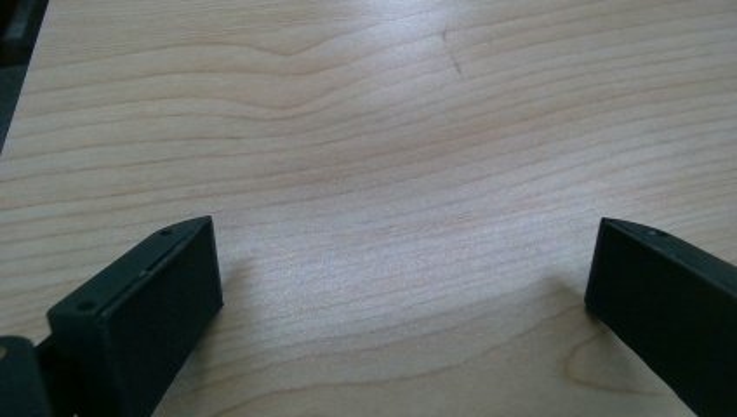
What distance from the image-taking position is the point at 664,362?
68 mm

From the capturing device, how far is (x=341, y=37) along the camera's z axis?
0.464ft

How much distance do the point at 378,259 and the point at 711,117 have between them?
12.2cm

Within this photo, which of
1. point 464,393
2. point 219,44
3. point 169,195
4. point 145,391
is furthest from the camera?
point 219,44

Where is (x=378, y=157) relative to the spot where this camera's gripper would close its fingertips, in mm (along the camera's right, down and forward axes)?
(-7, -24, 5)

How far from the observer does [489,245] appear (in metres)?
0.10

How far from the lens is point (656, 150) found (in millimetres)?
119

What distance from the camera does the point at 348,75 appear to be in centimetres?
13.3

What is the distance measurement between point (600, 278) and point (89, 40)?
0.606 feet

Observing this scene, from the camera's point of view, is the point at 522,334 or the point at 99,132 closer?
the point at 522,334

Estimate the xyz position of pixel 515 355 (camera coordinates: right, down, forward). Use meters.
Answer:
(0.036, 0.036, 0.093)

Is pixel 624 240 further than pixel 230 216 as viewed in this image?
No

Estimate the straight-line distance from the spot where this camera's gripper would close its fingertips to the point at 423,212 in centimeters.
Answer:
1.0

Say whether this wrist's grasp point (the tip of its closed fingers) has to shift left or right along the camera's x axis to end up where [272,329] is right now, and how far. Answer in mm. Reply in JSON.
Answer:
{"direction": "left", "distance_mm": 34}

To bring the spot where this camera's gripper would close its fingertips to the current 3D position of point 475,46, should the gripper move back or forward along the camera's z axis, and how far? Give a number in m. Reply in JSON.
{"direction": "forward", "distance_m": 0.026}

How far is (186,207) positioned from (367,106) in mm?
65

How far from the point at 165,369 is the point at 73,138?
9.5 cm

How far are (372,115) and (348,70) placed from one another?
0.072 feet

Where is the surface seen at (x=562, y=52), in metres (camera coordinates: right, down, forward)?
(0.071, -0.057, 0.138)

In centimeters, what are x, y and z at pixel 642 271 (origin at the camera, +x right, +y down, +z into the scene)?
(5.2, 1.2, 7.1)

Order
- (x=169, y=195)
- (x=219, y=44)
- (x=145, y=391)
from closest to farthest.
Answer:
(x=145, y=391)
(x=169, y=195)
(x=219, y=44)

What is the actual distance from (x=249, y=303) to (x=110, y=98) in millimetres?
90

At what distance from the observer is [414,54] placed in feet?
0.45

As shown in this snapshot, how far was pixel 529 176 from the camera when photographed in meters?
0.12

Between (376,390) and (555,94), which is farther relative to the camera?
(555,94)

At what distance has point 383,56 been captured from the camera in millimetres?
137

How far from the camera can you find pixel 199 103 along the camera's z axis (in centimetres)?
12.7
